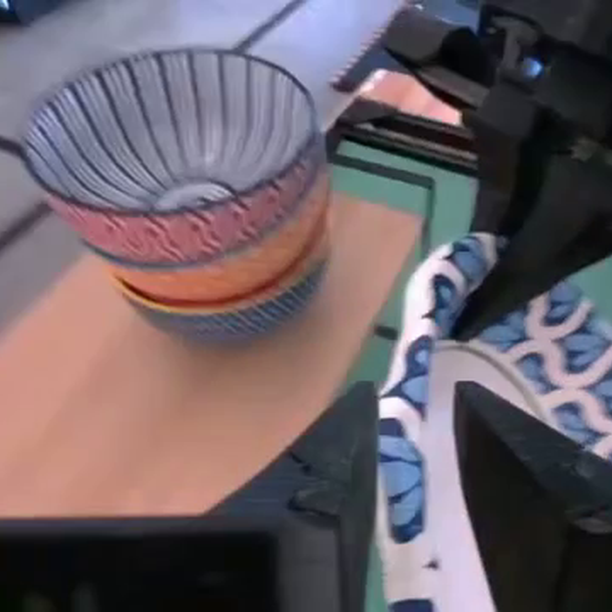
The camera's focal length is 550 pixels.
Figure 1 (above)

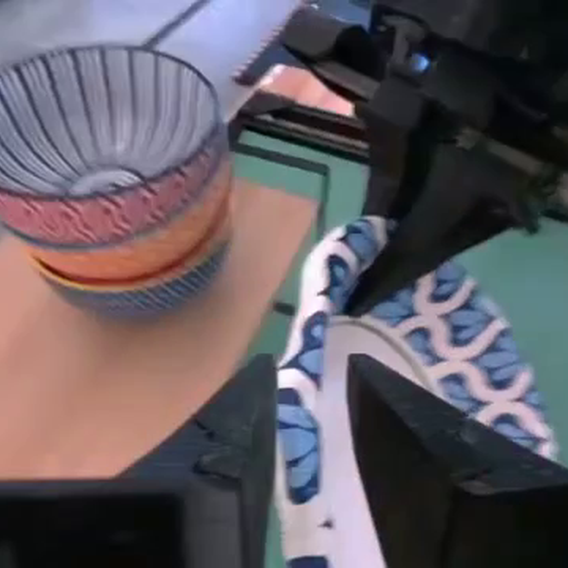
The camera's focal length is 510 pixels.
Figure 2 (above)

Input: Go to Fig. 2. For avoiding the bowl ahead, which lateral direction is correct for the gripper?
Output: right
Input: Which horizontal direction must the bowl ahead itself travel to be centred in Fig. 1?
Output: right
